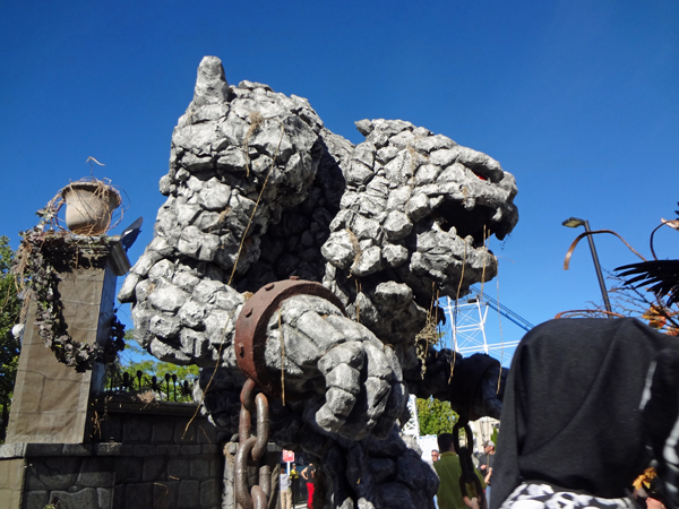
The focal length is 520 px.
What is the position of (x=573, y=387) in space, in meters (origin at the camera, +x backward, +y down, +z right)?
(-1.09, 0.28, 0.49)

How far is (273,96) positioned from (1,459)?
3.42 m

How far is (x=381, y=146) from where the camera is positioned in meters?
3.64

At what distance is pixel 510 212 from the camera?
3426 mm

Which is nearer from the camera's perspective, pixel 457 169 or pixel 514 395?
pixel 514 395

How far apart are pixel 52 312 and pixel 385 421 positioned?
344cm

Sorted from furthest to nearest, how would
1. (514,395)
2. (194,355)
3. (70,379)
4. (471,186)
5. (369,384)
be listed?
(70,379), (471,186), (194,355), (369,384), (514,395)

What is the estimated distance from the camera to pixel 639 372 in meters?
1.03

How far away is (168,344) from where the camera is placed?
284 centimetres

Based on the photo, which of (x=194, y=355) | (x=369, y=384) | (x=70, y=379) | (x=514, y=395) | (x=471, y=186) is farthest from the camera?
(x=70, y=379)

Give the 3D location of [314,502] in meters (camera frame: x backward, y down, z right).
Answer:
(-3.28, 1.55, -0.16)

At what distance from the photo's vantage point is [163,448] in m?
5.10

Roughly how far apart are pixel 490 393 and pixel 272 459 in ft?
12.4

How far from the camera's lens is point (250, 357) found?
2348 mm

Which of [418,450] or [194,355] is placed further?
[418,450]

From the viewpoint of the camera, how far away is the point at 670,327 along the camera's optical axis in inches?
90.3

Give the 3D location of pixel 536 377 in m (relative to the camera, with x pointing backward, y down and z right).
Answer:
(-1.13, 0.27, 0.43)

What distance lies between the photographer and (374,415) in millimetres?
2309

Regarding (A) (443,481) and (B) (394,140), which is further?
(A) (443,481)

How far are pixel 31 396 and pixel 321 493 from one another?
2662mm

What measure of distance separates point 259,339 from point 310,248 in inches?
58.2

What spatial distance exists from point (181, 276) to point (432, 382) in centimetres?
215

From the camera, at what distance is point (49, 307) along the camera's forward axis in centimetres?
454
